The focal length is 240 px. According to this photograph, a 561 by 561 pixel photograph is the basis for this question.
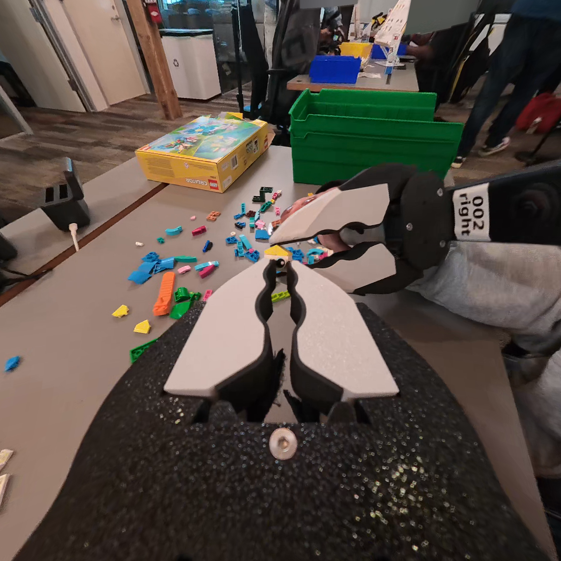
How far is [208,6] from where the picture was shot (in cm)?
393.0

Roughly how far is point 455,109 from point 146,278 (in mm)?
4914

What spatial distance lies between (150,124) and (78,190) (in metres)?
3.502

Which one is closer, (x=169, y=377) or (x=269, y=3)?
(x=169, y=377)

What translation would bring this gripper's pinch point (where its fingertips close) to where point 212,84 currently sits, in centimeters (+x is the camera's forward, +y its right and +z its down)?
(361.7, -108.6, -313.0)

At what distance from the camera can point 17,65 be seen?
3.158 metres

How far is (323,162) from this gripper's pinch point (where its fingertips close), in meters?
0.393

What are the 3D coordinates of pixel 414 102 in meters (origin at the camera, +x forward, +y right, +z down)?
(0.512, 0.291, -0.387)

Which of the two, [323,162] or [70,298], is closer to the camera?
[70,298]

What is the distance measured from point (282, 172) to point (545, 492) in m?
0.609

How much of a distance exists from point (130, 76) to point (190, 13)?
1.543 metres

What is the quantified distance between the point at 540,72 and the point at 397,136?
2.547 m

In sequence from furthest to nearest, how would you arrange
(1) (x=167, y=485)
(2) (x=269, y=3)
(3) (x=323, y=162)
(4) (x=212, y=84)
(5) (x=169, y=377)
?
(4) (x=212, y=84) → (2) (x=269, y=3) → (3) (x=323, y=162) → (5) (x=169, y=377) → (1) (x=167, y=485)

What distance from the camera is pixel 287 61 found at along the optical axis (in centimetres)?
151.9

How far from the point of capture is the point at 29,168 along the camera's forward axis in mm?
2203

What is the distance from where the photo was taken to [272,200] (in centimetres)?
45.4

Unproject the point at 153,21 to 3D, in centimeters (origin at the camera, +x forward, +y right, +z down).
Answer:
(251.4, -135.9, -276.3)

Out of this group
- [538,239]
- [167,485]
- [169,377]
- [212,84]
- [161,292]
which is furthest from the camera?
[212,84]

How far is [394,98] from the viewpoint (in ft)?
1.691

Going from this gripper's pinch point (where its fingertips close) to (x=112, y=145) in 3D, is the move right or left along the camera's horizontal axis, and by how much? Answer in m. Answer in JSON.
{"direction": "left", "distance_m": 1.824}

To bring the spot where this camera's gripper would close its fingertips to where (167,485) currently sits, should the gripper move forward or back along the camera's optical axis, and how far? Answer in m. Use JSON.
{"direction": "back", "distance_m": 0.100}

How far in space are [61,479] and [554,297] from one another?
48.0 cm

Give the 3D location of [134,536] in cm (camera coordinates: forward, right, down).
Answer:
(3.8, -2.4, 4.2)

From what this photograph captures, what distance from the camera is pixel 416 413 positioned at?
59 mm

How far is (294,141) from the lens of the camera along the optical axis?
44.0cm

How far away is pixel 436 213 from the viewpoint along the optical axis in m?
0.183

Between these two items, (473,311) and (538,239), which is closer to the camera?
(538,239)
